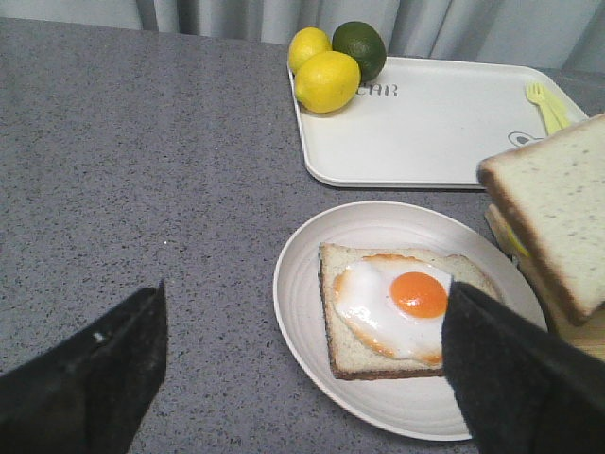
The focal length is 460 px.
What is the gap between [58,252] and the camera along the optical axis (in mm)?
355

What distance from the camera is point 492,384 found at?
3.41 inches

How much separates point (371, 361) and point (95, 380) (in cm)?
25.3

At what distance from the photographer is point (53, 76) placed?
0.53 m

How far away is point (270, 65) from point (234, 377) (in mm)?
429

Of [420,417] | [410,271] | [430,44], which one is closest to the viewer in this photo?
[420,417]

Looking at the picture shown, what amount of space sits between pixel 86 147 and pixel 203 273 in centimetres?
19.3

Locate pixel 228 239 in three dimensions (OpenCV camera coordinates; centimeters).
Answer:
(-6.2, 2.8, 38.5)

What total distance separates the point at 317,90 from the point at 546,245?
0.31 metres

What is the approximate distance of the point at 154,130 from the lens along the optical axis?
48.0cm

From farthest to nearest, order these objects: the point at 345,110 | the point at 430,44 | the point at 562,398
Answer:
the point at 430,44
the point at 345,110
the point at 562,398

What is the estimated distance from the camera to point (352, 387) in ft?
0.99

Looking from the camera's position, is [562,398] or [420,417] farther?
[420,417]

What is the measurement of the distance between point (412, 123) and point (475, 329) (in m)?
0.48

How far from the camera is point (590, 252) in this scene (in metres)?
0.27

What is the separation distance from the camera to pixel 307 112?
539mm

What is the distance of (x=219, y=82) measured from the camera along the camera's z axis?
565 millimetres

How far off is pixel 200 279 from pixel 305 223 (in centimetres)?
9.2

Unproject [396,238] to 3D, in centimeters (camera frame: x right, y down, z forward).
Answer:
(8.1, 2.8, 40.2)

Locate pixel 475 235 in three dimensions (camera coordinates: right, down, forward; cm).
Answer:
(14.4, 2.4, 39.0)

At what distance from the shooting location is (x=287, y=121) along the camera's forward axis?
0.52m

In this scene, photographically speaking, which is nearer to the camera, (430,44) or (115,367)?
(115,367)

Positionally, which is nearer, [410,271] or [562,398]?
[562,398]
